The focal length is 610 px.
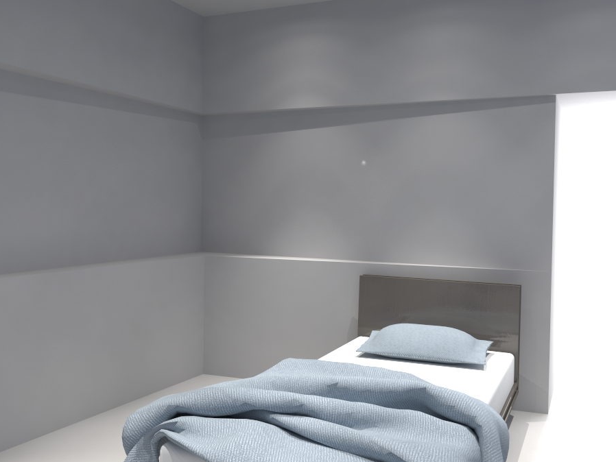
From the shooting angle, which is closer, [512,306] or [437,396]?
[437,396]

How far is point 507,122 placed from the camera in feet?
12.8

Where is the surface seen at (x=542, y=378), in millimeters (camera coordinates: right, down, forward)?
(1475, 930, 3858)

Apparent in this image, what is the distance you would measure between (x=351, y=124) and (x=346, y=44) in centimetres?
56

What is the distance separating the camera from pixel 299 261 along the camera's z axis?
171 inches

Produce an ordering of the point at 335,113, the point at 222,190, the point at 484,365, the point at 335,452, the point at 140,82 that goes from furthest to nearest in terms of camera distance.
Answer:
1. the point at 222,190
2. the point at 335,113
3. the point at 140,82
4. the point at 484,365
5. the point at 335,452

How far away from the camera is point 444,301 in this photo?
388cm

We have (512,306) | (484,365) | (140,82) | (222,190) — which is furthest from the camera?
(222,190)

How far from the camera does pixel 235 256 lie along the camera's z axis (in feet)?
14.9

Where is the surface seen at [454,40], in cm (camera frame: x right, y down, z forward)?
(96, -125, 397)

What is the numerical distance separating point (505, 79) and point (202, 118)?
7.69 feet

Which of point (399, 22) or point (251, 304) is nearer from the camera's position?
point (399, 22)

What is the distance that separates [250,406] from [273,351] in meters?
2.16

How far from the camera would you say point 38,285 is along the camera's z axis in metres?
3.31

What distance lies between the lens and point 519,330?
3.74 meters

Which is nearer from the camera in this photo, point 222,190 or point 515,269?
point 515,269

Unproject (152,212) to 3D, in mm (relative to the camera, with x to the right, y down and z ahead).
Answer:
(-1119, -136, 4373)

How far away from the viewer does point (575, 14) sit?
3.67 m

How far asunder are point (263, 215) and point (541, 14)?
2.36 m

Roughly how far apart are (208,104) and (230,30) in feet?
1.92

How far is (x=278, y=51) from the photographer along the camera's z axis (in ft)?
14.7

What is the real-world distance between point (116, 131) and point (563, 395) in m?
3.54

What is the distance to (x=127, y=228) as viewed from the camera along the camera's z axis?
13.6ft
